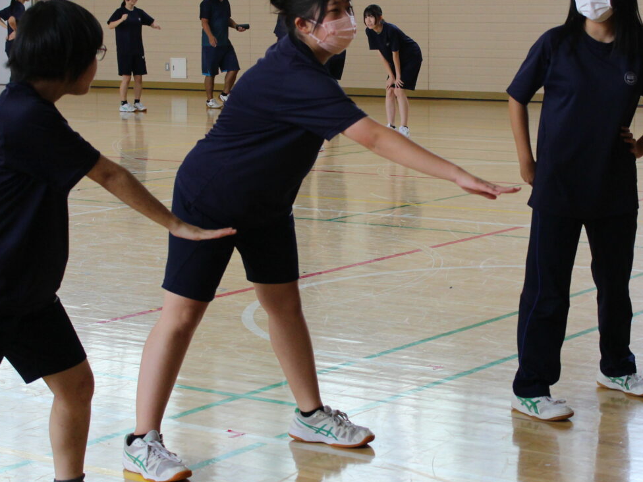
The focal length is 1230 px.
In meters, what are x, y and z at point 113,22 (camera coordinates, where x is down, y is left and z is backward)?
(-3.05, 2.89, -17.27)

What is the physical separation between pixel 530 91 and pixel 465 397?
3.59 feet

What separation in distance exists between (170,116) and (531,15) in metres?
6.07

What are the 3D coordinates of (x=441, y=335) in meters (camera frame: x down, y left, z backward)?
(0.40, -0.51, -5.21)

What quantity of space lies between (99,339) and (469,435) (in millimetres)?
1887

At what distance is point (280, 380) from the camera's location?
4.55 m

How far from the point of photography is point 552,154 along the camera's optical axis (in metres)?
4.04

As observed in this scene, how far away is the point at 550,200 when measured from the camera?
13.3 feet

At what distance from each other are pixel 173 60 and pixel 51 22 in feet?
65.5

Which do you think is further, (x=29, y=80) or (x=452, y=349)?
(x=452, y=349)

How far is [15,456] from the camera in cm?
373

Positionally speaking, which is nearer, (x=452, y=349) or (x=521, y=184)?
(x=452, y=349)

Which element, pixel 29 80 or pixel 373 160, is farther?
pixel 373 160

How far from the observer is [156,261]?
271 inches

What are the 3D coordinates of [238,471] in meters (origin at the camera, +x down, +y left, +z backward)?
(0.67, 0.24, -3.59)

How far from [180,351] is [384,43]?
10.4 metres

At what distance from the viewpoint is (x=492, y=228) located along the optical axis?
7.96 meters

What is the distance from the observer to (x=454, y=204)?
911 cm

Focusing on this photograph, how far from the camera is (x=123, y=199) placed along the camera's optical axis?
2.80 meters

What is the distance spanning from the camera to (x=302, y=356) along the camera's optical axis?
12.6ft

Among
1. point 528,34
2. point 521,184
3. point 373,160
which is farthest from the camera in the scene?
point 528,34

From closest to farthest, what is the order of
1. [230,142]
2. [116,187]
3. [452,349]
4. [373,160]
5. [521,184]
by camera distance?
[116,187] → [230,142] → [452,349] → [521,184] → [373,160]

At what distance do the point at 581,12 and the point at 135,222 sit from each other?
4.76m
